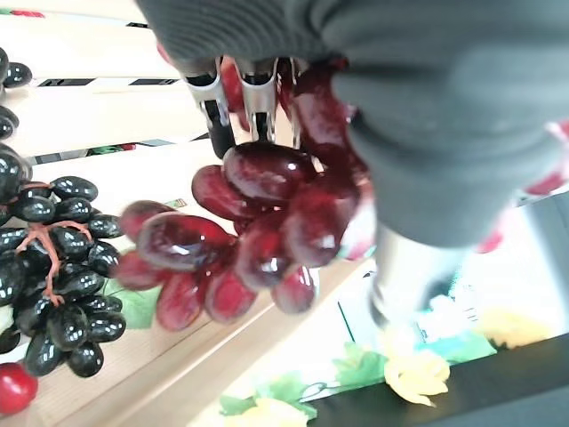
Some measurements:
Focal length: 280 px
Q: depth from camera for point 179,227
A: 3.4 inches
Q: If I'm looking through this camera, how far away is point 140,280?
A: 4.8 inches
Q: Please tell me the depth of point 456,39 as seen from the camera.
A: 1.4 inches
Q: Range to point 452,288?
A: 2.8 inches
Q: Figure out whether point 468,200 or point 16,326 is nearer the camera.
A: point 468,200
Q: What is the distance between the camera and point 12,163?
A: 6.2 inches
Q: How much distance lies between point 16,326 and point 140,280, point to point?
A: 4.9 inches
